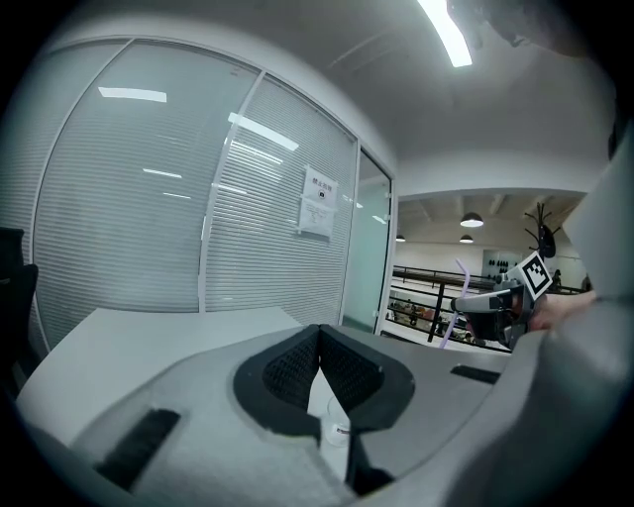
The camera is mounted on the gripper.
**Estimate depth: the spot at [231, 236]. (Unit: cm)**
about 72.4 cm

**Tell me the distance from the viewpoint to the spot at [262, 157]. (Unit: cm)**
about 78.4 cm

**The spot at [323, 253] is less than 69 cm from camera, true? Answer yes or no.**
no

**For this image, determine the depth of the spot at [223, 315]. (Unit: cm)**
about 65.1 cm

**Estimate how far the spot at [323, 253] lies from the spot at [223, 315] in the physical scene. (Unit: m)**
about 0.792 m

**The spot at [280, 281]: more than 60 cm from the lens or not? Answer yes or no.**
yes

